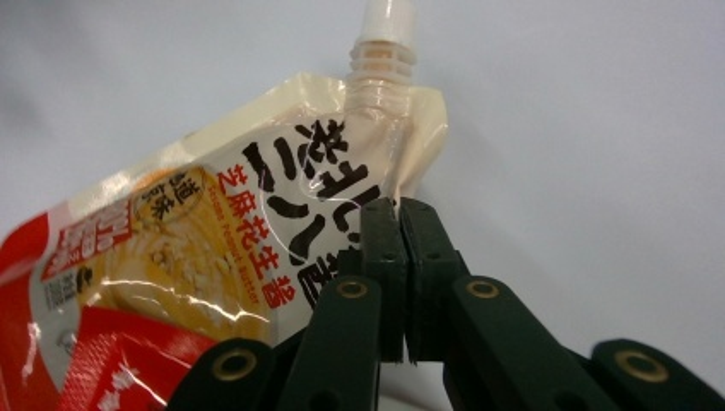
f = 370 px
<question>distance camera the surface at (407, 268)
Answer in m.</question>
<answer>The depth is 0.080 m.</answer>
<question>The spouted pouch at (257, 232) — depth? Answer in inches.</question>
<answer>The spouted pouch at (257, 232) sits about 4.6 in away.</answer>
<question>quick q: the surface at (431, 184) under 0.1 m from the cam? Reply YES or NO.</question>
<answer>NO</answer>
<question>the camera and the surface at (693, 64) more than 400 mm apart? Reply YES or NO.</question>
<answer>NO</answer>
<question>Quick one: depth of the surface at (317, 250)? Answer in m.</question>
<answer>Looks like 0.097 m.</answer>
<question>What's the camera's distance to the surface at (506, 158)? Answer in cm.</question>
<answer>I'd estimate 15.1 cm.</answer>
